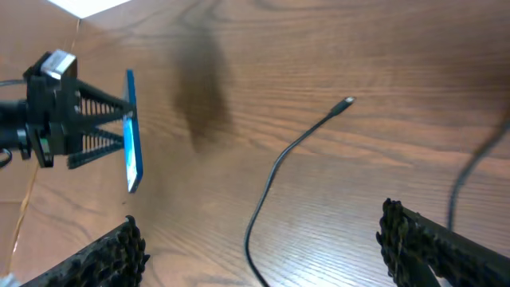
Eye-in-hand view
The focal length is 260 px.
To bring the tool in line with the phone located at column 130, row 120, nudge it left.
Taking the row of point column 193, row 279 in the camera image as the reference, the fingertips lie above it.
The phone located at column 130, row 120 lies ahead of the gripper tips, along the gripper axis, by 22.6 centimeters.
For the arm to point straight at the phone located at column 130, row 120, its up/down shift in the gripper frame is 3.6 centimeters down.
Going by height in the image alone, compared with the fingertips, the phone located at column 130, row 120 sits higher.
